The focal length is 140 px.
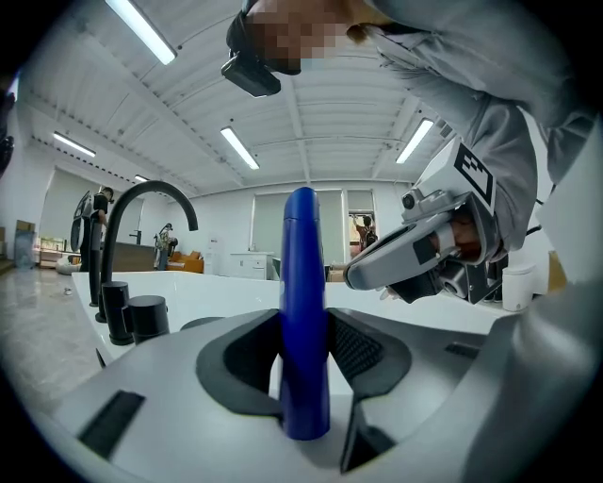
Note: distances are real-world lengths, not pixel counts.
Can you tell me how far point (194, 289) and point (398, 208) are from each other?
4.312m

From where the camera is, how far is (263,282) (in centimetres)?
74.9

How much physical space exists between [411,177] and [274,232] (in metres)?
4.128

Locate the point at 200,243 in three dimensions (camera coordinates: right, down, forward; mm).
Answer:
(-3194, 88, 3950)

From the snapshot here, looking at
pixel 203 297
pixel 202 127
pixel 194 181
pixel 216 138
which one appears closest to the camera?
pixel 203 297

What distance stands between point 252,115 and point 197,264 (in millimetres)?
4036

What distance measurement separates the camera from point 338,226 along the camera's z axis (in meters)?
3.709

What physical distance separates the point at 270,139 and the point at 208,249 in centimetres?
325.2

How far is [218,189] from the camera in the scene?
3.951 metres

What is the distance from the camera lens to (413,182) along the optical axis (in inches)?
125.44

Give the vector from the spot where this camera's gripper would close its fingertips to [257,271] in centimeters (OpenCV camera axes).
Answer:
(-102.2, 65.0, 308.3)

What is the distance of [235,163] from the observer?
3.027 meters

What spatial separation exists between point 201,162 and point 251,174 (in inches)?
51.64

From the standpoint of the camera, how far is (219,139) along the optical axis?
2.173 meters

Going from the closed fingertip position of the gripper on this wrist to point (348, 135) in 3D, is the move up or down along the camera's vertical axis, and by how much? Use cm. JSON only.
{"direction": "up", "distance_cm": 202.8}

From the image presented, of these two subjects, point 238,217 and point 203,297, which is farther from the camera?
point 238,217

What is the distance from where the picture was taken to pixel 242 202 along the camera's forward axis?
155.49 inches

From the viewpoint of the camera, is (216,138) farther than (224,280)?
Yes

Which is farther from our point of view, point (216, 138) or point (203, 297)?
point (216, 138)

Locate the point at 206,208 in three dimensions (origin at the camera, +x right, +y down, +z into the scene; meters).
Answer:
(-3.064, -1.076, 4.065)

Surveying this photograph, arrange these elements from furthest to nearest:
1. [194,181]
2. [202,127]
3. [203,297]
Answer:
1. [194,181]
2. [202,127]
3. [203,297]

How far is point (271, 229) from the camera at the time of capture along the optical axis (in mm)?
3860

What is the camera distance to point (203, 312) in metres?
0.757

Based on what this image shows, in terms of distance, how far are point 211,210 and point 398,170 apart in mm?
5501

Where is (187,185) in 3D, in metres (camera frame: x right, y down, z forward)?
(-3.564, -1.757, 3.612)

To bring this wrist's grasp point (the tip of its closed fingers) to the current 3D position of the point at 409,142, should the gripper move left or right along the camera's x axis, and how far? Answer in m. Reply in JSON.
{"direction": "right", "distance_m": 1.791}

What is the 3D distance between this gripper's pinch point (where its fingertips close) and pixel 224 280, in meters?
0.842
